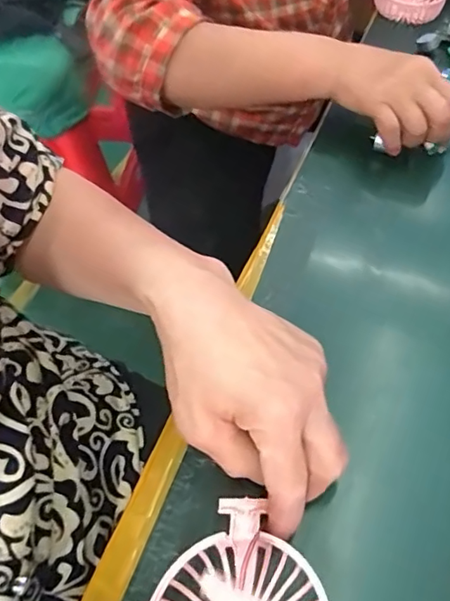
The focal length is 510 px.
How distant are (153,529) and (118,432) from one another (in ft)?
0.439

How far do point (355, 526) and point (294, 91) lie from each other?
0.363 meters

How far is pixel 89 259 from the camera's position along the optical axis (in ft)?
1.083

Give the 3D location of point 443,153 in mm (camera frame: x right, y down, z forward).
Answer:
(207, -139, 442)

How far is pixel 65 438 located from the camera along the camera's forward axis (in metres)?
0.397

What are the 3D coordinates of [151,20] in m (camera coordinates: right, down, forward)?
(-0.069, -0.269, 0.468)

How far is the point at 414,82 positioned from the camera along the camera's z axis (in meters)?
0.395

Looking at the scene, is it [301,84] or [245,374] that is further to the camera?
[301,84]

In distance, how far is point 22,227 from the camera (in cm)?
35.5

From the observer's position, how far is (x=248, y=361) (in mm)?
263

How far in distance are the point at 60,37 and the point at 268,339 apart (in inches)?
33.09

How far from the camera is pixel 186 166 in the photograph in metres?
1.039

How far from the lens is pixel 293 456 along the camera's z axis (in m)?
0.258

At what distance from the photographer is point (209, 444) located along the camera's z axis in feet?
0.916

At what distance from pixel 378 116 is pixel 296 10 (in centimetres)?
36.9

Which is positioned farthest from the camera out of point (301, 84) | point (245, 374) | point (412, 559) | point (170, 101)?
point (170, 101)

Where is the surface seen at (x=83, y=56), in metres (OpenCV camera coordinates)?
(-0.253, -0.447, 0.913)

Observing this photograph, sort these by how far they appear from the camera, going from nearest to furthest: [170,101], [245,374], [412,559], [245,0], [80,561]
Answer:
1. [245,374]
2. [412,559]
3. [80,561]
4. [170,101]
5. [245,0]

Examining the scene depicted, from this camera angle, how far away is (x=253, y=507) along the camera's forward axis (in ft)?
0.970

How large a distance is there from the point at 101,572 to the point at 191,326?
146 millimetres

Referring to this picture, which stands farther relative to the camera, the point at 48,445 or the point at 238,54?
the point at 238,54

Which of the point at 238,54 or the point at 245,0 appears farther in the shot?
the point at 245,0

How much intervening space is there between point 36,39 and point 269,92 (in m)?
0.642
